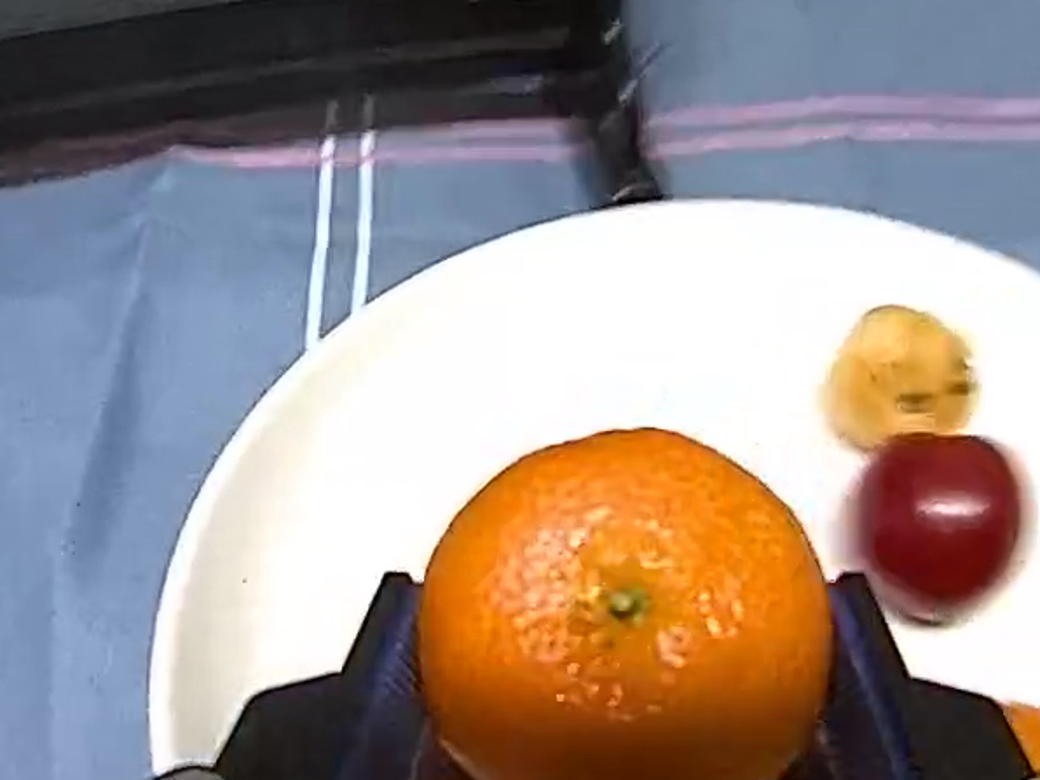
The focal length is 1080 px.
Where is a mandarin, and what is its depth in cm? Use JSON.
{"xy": [623, 613], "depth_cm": 9.7}
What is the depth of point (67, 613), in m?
0.215
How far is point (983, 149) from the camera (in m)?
0.352
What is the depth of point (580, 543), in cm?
10.1
